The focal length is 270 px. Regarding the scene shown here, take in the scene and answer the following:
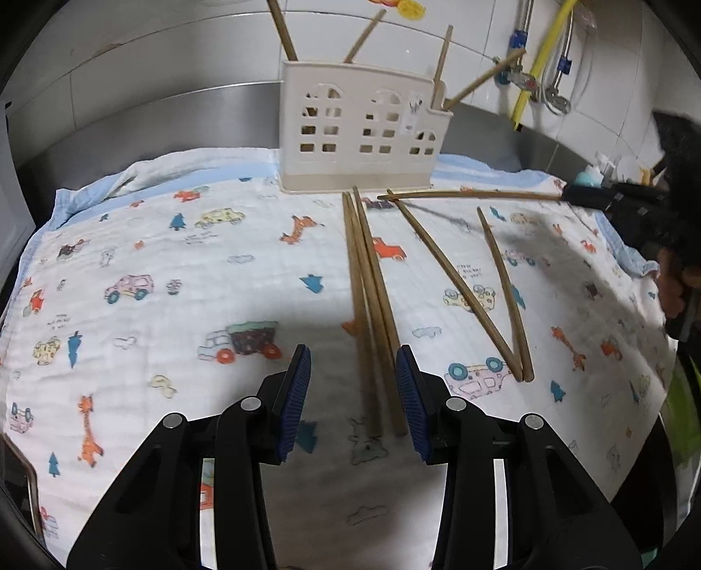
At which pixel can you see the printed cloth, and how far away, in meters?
(175, 285), 0.173 meters

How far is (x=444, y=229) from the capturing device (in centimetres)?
26.5

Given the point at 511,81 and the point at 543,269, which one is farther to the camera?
the point at 511,81

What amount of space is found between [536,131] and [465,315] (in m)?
0.544

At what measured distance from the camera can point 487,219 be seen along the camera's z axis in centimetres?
30.0

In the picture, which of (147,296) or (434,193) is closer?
(147,296)

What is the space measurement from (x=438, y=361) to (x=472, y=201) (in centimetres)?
25.6

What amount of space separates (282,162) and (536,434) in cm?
29.0

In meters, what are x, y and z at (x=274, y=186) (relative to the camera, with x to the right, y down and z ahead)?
(-0.089, -0.110, 0.282)

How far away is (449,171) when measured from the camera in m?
0.389

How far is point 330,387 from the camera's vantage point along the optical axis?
0.475 ft

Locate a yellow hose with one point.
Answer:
(544, 57)

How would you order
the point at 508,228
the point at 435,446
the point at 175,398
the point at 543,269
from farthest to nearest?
1. the point at 508,228
2. the point at 543,269
3. the point at 175,398
4. the point at 435,446

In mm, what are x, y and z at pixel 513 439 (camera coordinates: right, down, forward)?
(49, 48, 62)

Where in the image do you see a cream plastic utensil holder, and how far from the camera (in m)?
(362,132), 0.242 m

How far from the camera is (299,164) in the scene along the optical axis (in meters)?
0.254

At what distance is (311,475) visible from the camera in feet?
0.359

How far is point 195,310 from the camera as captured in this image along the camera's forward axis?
6.41 inches

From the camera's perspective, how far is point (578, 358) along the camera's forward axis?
0.569 feet

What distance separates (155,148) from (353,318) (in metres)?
0.343
